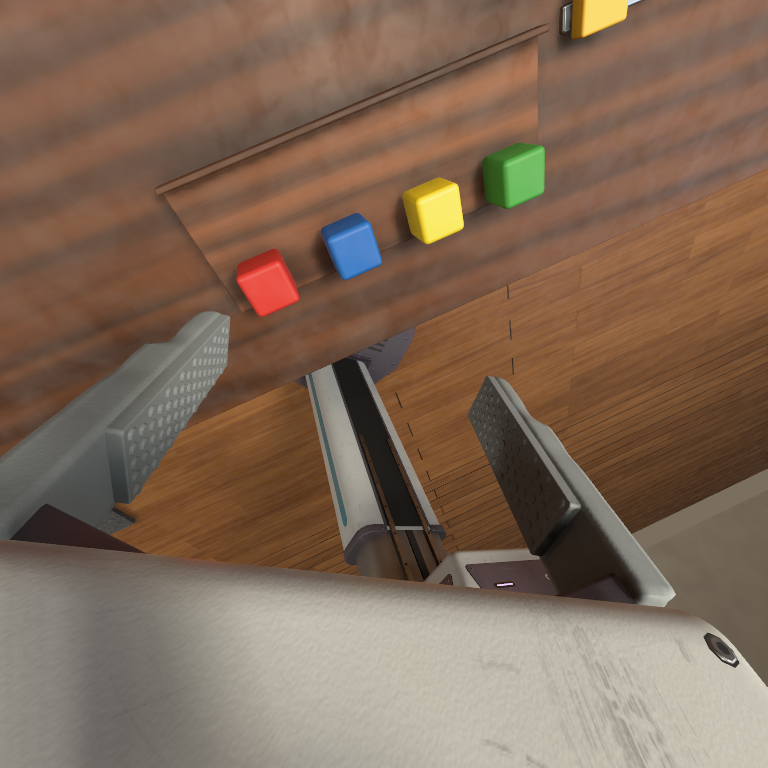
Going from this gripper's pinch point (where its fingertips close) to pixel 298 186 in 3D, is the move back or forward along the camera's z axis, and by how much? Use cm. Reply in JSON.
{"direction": "forward", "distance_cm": 21.7}

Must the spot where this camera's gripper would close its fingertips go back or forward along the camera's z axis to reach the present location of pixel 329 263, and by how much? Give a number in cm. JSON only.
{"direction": "forward", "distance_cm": 27.4}

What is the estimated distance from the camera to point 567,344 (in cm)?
188.5

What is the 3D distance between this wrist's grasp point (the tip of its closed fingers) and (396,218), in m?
0.326

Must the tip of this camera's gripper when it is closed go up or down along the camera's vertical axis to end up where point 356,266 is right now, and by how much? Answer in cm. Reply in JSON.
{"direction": "up", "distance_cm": 12.2}

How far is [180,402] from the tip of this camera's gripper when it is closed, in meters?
0.068

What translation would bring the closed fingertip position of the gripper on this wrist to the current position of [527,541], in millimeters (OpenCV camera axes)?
(52, 52, -43)

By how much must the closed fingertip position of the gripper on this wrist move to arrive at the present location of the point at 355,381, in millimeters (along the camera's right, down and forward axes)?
(-78, -2, 933)

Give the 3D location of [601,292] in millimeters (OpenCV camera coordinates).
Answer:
(1072, -451, 1732)

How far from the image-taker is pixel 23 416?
0.431 m

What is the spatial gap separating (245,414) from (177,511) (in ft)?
2.306

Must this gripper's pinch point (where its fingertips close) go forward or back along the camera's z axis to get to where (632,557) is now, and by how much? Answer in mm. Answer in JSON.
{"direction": "back", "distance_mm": 66}

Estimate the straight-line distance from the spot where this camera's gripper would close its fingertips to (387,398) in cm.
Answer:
158.4

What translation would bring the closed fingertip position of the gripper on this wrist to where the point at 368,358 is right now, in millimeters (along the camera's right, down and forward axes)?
(-45, -84, 1088)

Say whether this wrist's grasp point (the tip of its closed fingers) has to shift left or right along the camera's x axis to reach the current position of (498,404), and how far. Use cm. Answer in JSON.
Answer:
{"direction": "right", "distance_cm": 5.4}

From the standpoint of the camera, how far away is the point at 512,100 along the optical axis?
0.374 m

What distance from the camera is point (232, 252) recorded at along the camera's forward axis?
1.251 feet

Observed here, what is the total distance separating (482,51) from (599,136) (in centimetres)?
20.8

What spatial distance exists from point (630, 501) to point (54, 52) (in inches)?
180.47

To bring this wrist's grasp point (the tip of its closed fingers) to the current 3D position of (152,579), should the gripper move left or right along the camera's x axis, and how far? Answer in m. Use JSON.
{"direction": "left", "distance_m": 0.016}
